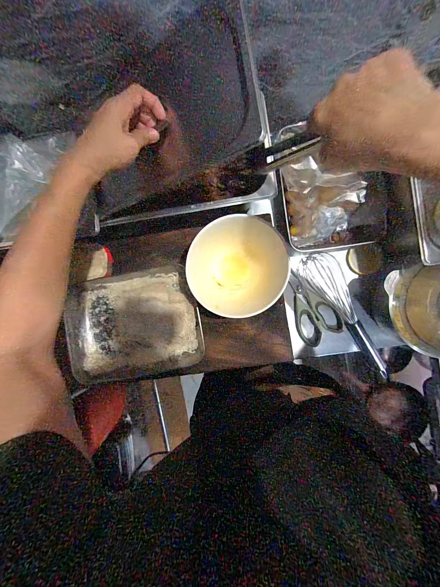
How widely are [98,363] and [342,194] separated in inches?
23.37

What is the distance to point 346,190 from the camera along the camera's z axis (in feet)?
1.610

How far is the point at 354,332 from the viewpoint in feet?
1.672

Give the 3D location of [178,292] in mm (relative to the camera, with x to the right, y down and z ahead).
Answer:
(-82, -3, 500)

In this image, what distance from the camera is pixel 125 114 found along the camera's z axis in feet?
0.989

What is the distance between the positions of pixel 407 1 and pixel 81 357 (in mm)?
748

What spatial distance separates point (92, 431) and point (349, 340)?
0.520m

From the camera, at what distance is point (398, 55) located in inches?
7.69

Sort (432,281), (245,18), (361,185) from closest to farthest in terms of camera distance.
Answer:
(245,18) < (432,281) < (361,185)

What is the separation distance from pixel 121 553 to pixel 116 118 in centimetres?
57.4

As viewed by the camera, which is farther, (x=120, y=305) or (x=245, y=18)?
(x=120, y=305)

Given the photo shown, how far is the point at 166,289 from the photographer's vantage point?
19.57 inches

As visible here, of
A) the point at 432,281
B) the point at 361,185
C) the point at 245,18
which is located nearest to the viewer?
the point at 245,18

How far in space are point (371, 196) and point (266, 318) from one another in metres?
0.313

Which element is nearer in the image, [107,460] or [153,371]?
[107,460]

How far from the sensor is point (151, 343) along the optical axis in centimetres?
49.3

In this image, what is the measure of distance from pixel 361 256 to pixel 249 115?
1.138 feet

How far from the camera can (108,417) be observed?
449mm

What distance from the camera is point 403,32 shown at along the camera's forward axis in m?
0.343

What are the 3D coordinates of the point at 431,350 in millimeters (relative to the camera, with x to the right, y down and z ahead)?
(354, 95, 408)

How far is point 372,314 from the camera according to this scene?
51.6 cm

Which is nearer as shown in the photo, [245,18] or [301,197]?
[245,18]

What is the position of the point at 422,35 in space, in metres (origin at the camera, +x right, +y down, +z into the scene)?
(0.281, -0.358, 0.340)
